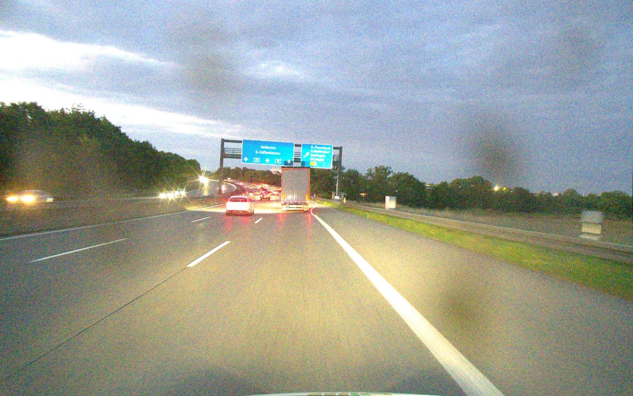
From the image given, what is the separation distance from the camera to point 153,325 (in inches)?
249

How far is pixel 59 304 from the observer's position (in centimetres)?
741

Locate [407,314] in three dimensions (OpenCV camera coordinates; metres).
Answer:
(1.13, 1.50, 6.98)

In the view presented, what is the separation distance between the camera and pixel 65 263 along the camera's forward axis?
11775 millimetres

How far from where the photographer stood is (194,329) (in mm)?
6120

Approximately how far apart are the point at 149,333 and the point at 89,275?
4.76 meters

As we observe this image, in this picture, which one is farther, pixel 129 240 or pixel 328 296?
pixel 129 240

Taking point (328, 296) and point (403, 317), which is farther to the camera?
point (328, 296)

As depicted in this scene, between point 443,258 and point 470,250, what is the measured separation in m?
2.22

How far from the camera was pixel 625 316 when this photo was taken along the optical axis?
706 centimetres

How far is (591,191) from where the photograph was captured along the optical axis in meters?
10.7

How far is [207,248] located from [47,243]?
4.97 m

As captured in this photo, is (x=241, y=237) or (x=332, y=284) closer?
(x=332, y=284)

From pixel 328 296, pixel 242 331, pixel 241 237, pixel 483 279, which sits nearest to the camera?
pixel 242 331

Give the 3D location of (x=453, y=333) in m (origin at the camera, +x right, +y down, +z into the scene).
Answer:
(1.49, 1.50, 6.03)

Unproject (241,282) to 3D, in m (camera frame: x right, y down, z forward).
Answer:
(-1.44, 1.50, 9.50)

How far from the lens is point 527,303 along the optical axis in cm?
782

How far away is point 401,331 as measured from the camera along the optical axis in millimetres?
6138

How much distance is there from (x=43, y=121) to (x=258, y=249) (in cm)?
7074

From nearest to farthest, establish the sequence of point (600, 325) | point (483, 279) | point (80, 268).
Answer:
1. point (600, 325)
2. point (483, 279)
3. point (80, 268)

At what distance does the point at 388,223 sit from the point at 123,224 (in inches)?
562

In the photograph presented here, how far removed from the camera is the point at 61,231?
20685 millimetres

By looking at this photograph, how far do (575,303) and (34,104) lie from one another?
8190cm
